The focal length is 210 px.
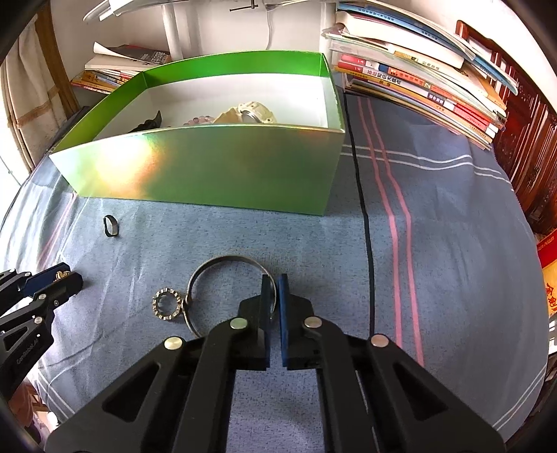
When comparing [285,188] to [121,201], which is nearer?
[285,188]

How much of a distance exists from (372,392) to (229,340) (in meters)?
0.054

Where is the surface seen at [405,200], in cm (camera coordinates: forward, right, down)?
(15.8, 11.1, -2.2)

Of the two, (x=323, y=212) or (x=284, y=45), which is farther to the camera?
(x=284, y=45)

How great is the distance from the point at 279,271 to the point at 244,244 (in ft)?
0.102

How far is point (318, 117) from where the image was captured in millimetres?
229

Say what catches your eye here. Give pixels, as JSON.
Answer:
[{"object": "bangle", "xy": [218, 259]}]

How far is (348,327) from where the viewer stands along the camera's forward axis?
11.4 cm

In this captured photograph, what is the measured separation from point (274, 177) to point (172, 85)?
0.888 feet

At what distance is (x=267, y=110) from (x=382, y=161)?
12.3 cm

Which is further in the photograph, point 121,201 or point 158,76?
point 158,76

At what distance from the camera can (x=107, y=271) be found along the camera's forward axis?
134 mm

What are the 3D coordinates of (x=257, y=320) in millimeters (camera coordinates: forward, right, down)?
(85, -8, 40)

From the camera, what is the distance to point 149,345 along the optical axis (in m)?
0.107

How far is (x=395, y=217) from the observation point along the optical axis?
0.491ft

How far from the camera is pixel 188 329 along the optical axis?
0.115 meters

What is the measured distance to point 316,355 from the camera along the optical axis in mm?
66

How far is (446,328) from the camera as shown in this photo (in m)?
0.104
